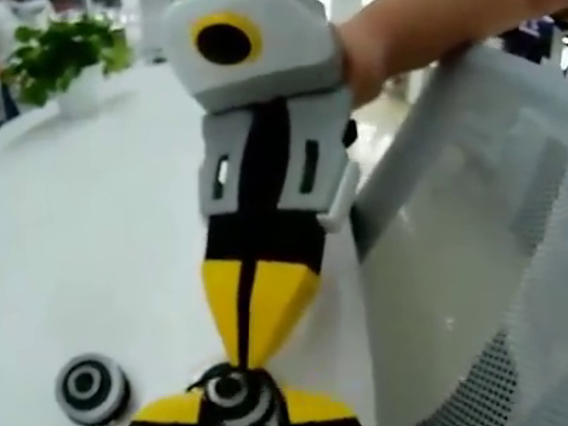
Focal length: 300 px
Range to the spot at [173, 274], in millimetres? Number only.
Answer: 204
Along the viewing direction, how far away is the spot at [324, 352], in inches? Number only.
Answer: 6.4
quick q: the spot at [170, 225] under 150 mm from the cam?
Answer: nope
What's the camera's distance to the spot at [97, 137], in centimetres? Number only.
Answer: 46.0
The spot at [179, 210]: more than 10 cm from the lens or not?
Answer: yep
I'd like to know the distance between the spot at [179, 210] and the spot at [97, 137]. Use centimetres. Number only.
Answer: 33.5
